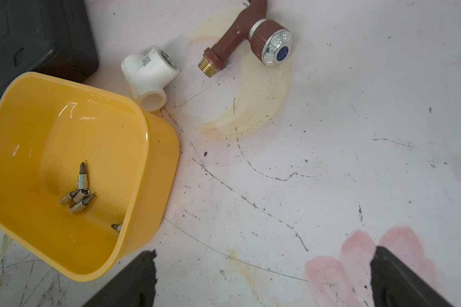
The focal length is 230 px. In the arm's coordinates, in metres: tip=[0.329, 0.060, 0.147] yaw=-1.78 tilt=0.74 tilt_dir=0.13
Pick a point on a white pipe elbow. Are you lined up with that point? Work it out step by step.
White pipe elbow: pixel (149, 73)
Going straight down, the gripper lands at: (302, 219)
Error right in the image ≈ -0.161 m
Error up in the image ≈ 0.143 m
Image right, in the arm's axes = (cos(yaw), sin(yaw)) = (cos(-1.78), sin(-1.78)) = (-0.208, -0.978)
Image up, in the arm's axes = (-sin(yaw), cos(yaw)) = (0.978, -0.208)
Move = error right * image right + error up * image up = -0.161 * (-0.208, -0.978) + 0.143 * (0.978, -0.208) = (0.173, 0.128) m
Goal = tip + move = (0.329, 0.060) + (0.173, 0.128) = (0.502, 0.188) m
Length of the move = sqrt(0.173^2 + 0.128^2) = 0.215 m
Lined up (within 0.02 m)? 0.215 >= 0.02, so no
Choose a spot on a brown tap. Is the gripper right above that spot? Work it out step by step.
Brown tap: pixel (248, 33)
Going straight down, the gripper lands at: (302, 219)
Error right in the image ≈ -0.046 m
Error up in the image ≈ 0.173 m
Image right, in the arm's axes = (cos(yaw), sin(yaw)) = (cos(-1.78), sin(-1.78)) = (-0.208, -0.978)
Image up, in the arm's axes = (-sin(yaw), cos(yaw)) = (0.978, -0.208)
Move = error right * image right + error up * image up = -0.046 * (-0.208, -0.978) + 0.173 * (0.978, -0.208) = (0.179, 0.009) m
Goal = tip + move = (0.329, 0.060) + (0.179, 0.009) = (0.508, 0.069) m
Length of the move = sqrt(0.179^2 + 0.009^2) = 0.179 m
Lined up (within 0.02 m)? 0.179 >= 0.02, so no
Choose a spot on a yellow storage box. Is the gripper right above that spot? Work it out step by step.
Yellow storage box: pixel (152, 178)
Going straight down, the gripper lands at: (302, 219)
Error right in the image ≈ -0.134 m
Error up in the image ≈ 0.034 m
Image right, in the arm's axes = (cos(yaw), sin(yaw)) = (cos(-1.78), sin(-1.78)) = (-0.208, -0.978)
Image up, in the arm's axes = (-sin(yaw), cos(yaw)) = (0.978, -0.208)
Move = error right * image right + error up * image up = -0.134 * (-0.208, -0.978) + 0.034 * (0.978, -0.208) = (0.061, 0.124) m
Goal = tip + move = (0.329, 0.060) + (0.061, 0.124) = (0.390, 0.184) m
Length of the move = sqrt(0.061^2 + 0.124^2) = 0.138 m
Lined up (within 0.02 m)? 0.138 >= 0.02, so no
